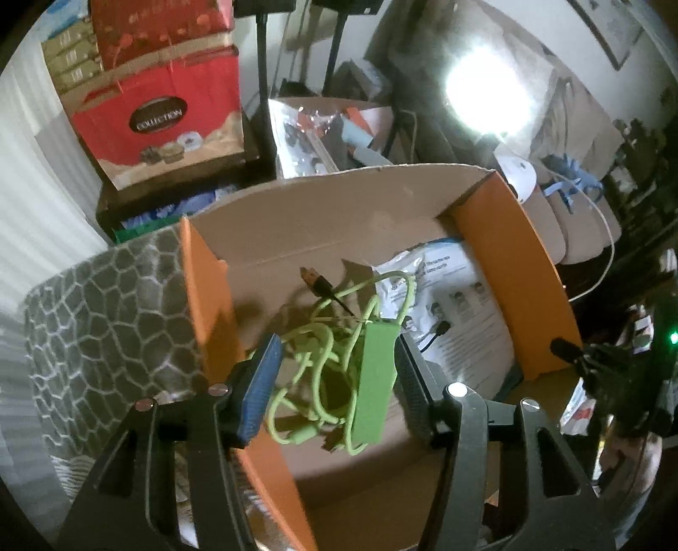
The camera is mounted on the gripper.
Q1. Which one is more in the foreground, the spot at (217, 110) or the spot at (531, 152)?
A1. spot at (217, 110)

Q2. The spot at (430, 372) is how far from the camera (mm)? A rough figure will do. Just the number.
A2. 85

Q3. How far into the scene is the spot at (348, 138), counting from the camera (mm)? A rough figure will do. Just the number.
A3. 542

Q4. Give me the depth of the spot at (211, 301). (in mm) A rough figure will do. Just the number.
A4. 148

Q5. distance from camera to the spot at (384, 412) (mm)? A rough figure will do. Just the number.
A5. 166

Q6. How much distance separates the camera from the spot at (220, 182) (mm)? A rough figure will do. Just the number.
A6. 532

